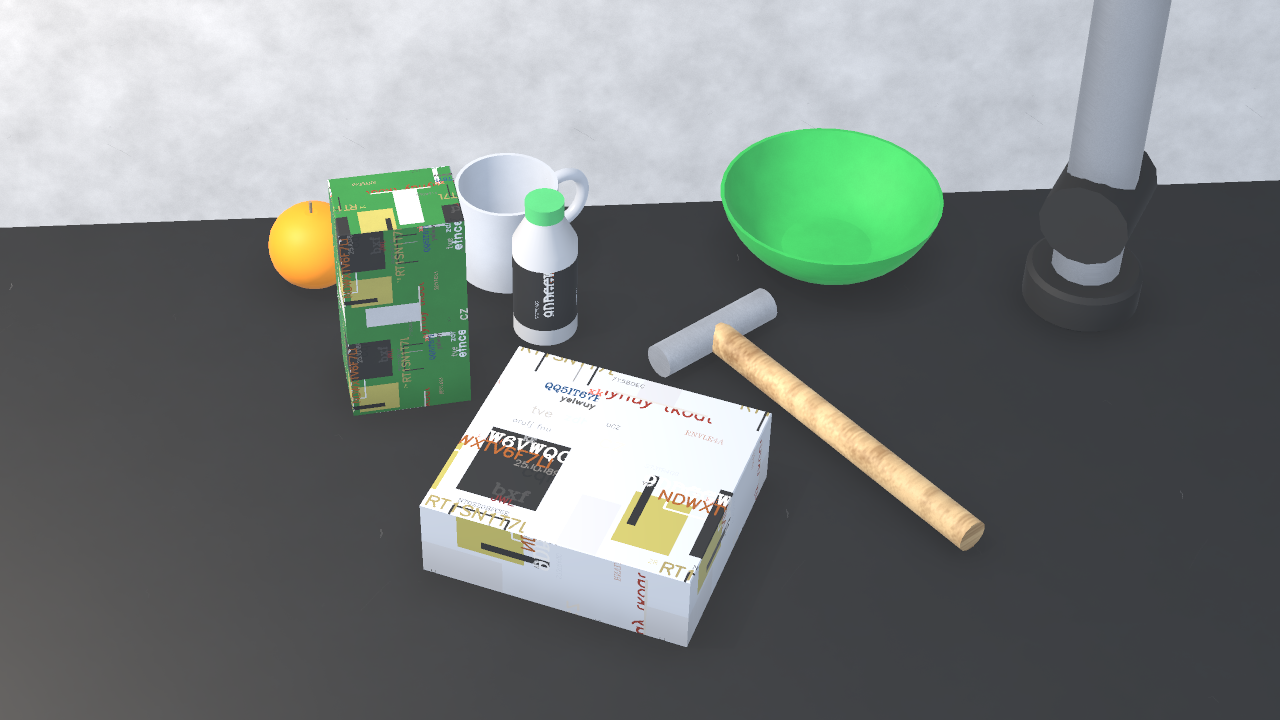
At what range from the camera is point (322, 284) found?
1772mm

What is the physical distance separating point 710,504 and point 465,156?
2.678 ft

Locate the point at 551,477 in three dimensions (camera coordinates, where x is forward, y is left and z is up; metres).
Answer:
(1.551, 0.061, -0.081)

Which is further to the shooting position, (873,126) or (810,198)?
(873,126)

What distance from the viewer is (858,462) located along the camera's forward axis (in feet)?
5.387

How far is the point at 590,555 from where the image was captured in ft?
4.919

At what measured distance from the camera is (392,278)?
1606 mm

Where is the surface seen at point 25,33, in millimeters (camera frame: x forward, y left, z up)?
(2118, 578, 307)

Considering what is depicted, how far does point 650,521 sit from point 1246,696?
0.415 metres

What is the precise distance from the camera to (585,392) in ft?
5.303

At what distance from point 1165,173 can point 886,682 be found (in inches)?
40.13

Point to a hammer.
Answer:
(810, 409)

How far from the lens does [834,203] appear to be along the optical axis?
1.880 m

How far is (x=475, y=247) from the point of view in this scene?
69.86 inches

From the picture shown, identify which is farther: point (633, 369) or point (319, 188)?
point (319, 188)

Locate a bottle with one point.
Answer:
(545, 271)

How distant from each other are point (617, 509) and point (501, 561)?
8.7 cm

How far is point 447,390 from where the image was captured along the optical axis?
1.689m

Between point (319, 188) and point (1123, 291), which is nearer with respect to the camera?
point (1123, 291)
